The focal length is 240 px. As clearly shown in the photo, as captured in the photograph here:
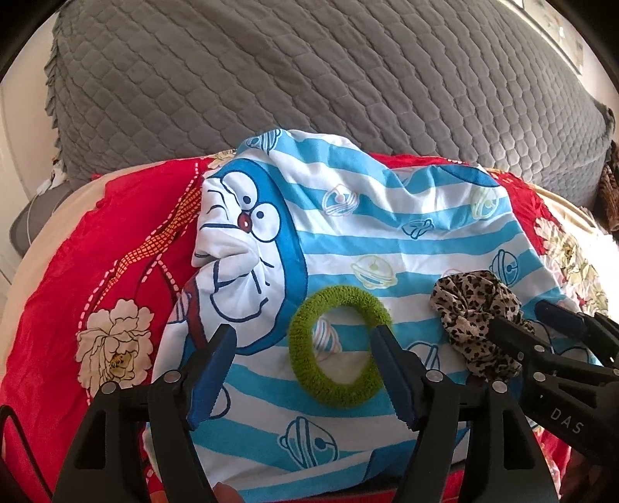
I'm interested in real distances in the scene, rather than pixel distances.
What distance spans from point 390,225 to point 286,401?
0.172m

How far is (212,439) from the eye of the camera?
82 millimetres

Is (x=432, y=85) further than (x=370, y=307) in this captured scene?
Yes

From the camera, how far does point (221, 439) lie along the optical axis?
0.084 metres

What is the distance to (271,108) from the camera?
1.156 feet

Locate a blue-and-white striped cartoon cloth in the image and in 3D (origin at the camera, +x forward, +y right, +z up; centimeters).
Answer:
[387,240], at (21.7, 7.7, 2.3)

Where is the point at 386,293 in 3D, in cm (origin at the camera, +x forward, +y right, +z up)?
(18.2, 6.4, -2.2)

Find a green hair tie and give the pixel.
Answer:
[336, 344]

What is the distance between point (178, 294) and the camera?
0.169 meters

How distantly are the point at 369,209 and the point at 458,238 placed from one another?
101 mm

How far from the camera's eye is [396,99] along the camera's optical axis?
1.131ft

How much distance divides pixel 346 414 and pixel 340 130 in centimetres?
42.9

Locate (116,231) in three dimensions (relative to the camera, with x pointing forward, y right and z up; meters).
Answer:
(0.208, -0.216, 0.038)

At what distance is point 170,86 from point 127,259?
0.348 meters

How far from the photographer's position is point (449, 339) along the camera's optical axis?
0.146 meters

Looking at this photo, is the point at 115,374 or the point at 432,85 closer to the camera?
the point at 115,374

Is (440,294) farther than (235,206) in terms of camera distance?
No

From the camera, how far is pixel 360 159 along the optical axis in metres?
0.190

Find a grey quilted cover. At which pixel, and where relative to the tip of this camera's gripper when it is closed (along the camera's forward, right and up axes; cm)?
(310, 77), offset (18.7, 0.7, 35.5)

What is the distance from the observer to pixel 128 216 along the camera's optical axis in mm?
225
